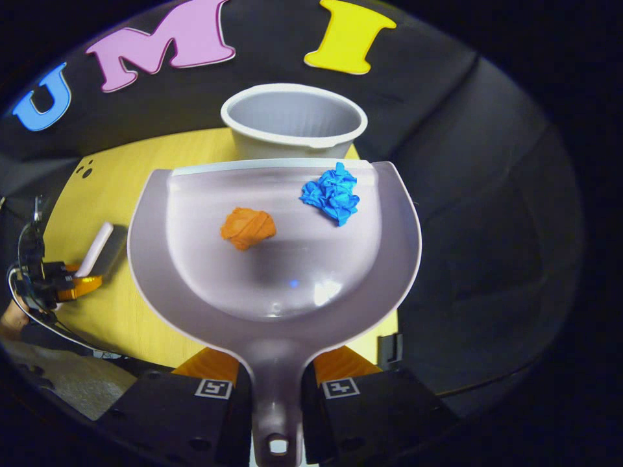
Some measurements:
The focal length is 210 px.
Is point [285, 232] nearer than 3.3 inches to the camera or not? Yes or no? No.
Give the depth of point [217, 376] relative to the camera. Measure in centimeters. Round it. 7 centimeters.
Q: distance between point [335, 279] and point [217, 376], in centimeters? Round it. 12 centimeters.
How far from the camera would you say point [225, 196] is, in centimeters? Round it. 16 centimeters.
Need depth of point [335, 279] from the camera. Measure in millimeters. 160 millimeters.
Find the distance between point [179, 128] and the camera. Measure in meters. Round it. 0.46 meters.
